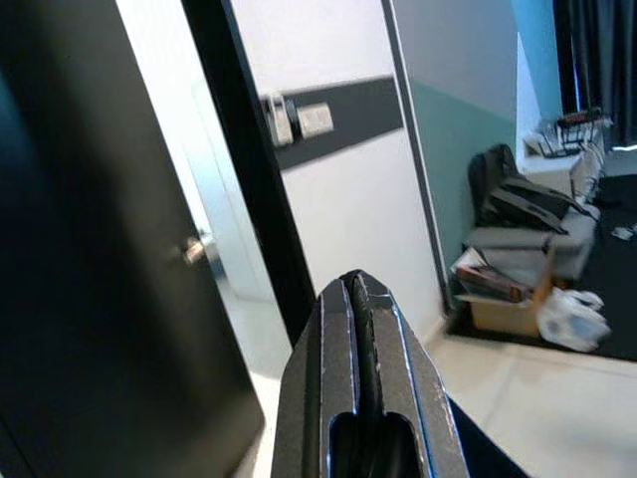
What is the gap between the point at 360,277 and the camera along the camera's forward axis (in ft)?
0.317

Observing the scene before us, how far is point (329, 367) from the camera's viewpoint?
0.072 meters

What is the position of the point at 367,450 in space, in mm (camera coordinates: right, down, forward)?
(8, 35, 67)

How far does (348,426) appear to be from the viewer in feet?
0.221

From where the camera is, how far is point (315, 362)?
74mm

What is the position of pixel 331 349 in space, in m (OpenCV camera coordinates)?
(0.002, 0.021, 0.076)

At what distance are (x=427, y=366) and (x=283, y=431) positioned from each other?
2.9cm

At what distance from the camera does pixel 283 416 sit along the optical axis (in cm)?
7.0

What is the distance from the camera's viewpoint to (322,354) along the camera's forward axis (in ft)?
0.247

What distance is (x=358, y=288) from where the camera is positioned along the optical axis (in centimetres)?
9.2

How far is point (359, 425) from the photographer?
6.8 cm

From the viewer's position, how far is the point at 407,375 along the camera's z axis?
73mm

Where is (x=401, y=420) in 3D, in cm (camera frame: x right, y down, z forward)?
(1.3, 3.0, 6.6)
